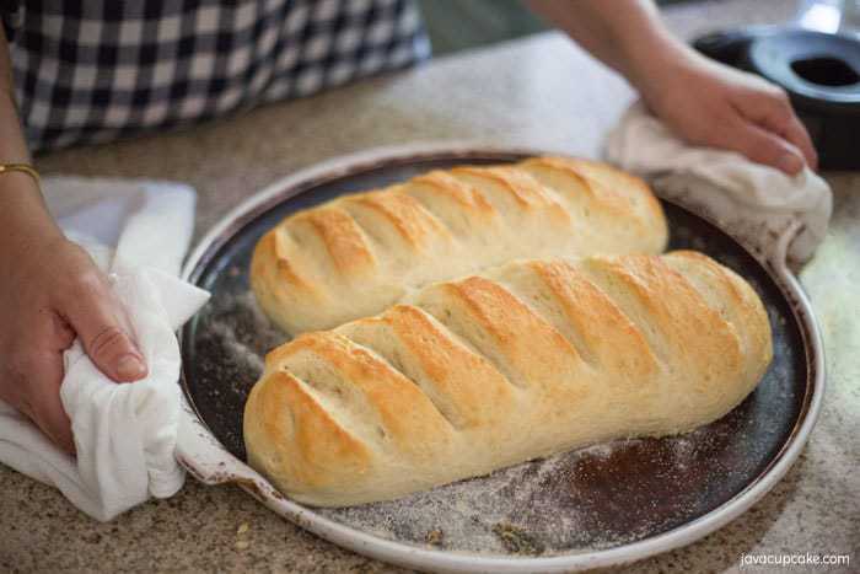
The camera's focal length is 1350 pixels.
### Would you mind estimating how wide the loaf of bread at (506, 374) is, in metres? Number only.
0.10

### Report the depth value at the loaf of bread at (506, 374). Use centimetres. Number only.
73

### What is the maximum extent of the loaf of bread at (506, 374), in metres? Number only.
0.29

